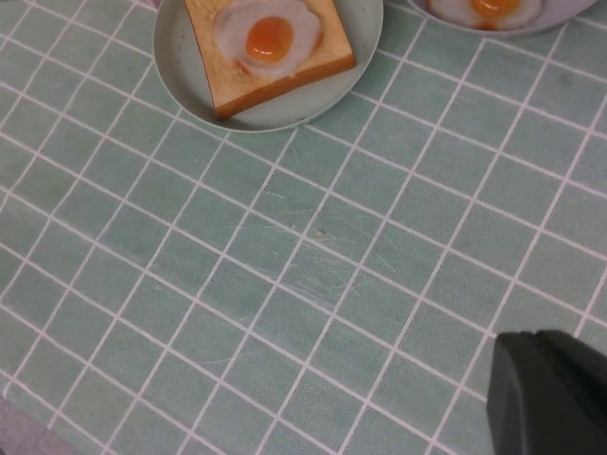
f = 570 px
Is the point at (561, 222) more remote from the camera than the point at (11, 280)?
No
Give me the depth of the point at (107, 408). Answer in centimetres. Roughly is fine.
42 cm
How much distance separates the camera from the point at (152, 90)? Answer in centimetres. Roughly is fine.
50 cm
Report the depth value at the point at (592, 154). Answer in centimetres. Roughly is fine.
41 cm
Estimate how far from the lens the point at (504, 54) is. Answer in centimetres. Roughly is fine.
44 cm
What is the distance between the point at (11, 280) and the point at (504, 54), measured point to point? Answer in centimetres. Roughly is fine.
43 cm
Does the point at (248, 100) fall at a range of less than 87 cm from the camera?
Yes
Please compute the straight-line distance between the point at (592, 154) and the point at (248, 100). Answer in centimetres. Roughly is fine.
26 cm
